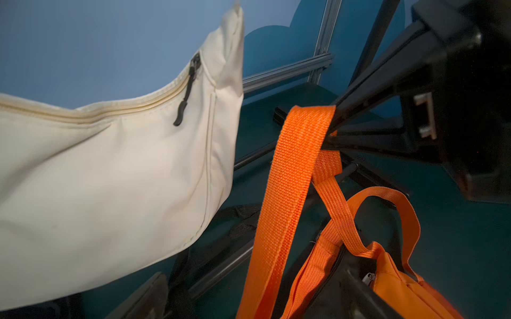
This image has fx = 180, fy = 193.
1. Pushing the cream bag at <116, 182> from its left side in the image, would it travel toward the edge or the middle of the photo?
The middle.
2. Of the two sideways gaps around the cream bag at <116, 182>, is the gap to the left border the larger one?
No.
